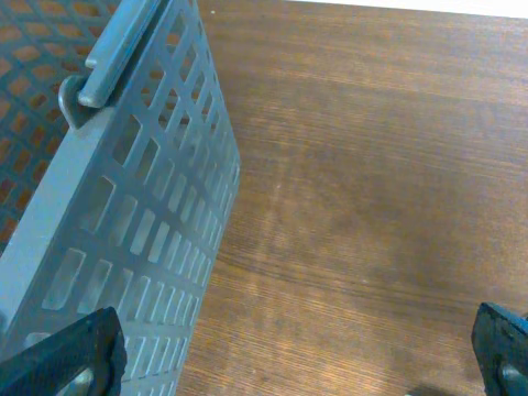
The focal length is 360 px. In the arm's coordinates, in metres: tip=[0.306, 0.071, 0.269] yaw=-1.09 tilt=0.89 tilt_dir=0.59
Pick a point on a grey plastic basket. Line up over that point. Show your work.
Grey plastic basket: at (112, 243)
Spot straight below the gripper: (334, 352)
Offset right in the image ≈ -0.109 m
Offset up in the image ≈ 0.047 m
Image right, in the arm's axes = (cos(yaw), sin(yaw)) = (cos(-1.09), sin(-1.09)) = (0.462, -0.887)
Image up, in the arm's axes = (-sin(yaw), cos(yaw)) = (0.887, 0.462)
Move = offset right × image right + offset up × image up = -0.109 × (0.462, -0.887) + 0.047 × (0.887, 0.462) = (-0.009, 0.118) m
Goal = tip + move = (0.306, 0.071) + (-0.009, 0.118) = (0.297, 0.189) m
Length of the move = √((-0.009)² + 0.118²) = 0.118 m
Lined up before moving (within 0.02 m)? 0.118 ≥ 0.02, so no
